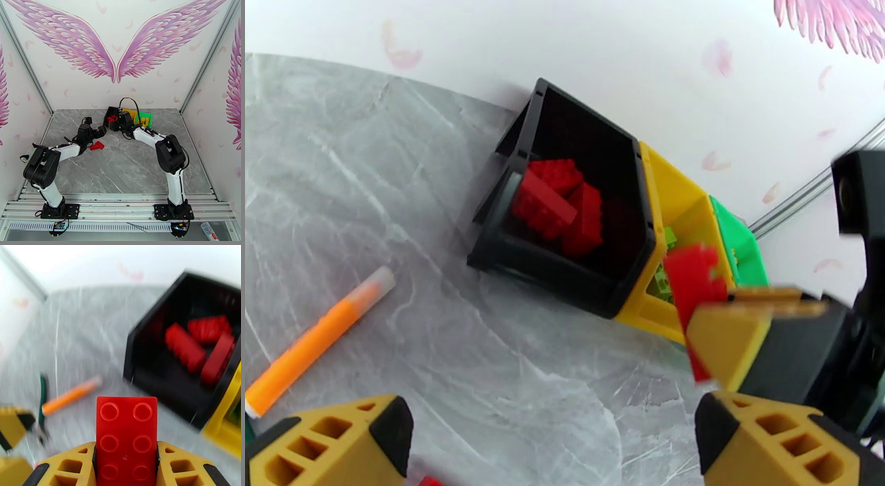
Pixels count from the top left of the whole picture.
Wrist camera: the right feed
hand lateral shift for the black bin at column 565, row 207 - Right by 0.007 metres
the black bin at column 565, row 207 camera range - 0.274 metres
